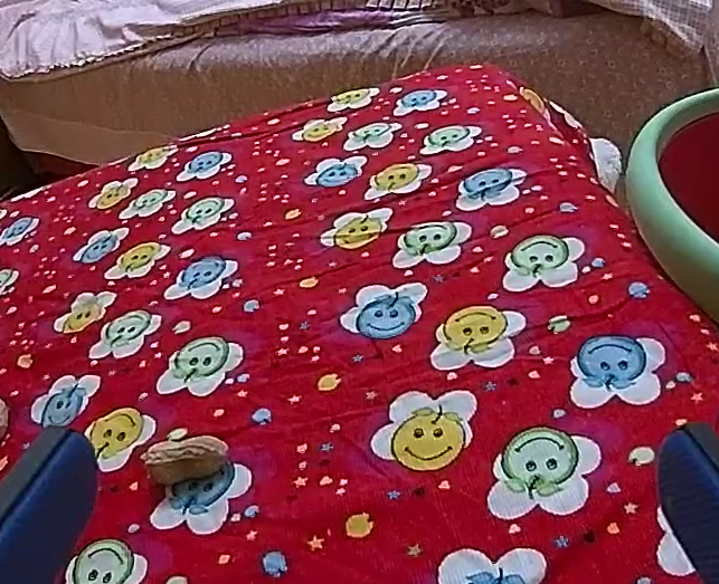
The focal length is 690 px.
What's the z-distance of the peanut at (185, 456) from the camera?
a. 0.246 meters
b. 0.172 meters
a. 0.246 meters
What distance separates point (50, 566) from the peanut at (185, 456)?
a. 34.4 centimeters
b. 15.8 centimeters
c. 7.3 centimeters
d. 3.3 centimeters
b. 15.8 centimeters
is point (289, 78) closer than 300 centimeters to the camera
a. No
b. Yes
b. Yes
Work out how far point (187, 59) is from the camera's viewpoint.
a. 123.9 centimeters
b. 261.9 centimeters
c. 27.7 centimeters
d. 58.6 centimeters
a. 123.9 centimeters
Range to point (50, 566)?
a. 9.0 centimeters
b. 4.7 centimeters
a. 9.0 centimeters
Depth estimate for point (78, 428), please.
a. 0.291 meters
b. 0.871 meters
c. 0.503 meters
a. 0.291 meters
